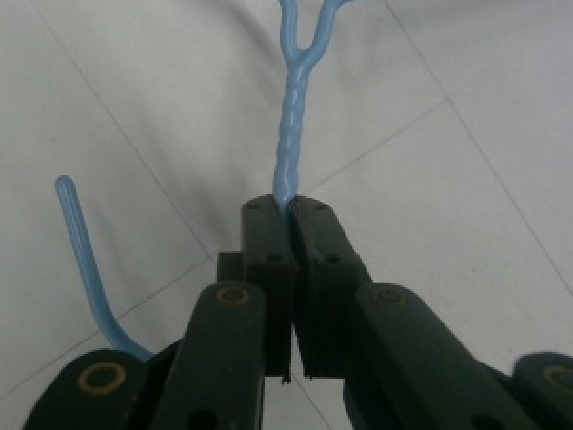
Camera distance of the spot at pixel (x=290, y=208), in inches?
The depth of the spot at pixel (x=290, y=208) is 3.7 in.
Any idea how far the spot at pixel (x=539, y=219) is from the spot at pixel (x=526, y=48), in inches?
The distance of the spot at pixel (x=539, y=219) from the spot at pixel (x=526, y=48) is about 2.2 in.
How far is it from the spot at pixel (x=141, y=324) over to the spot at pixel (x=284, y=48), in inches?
Straight-line distance, the spot at pixel (x=141, y=324) to the spot at pixel (x=284, y=48): 4.0 in.
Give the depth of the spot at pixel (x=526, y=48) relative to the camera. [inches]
Looking through the camera, the spot at pixel (x=526, y=48) is about 5.4 in away.
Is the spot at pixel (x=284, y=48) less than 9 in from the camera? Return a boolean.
True
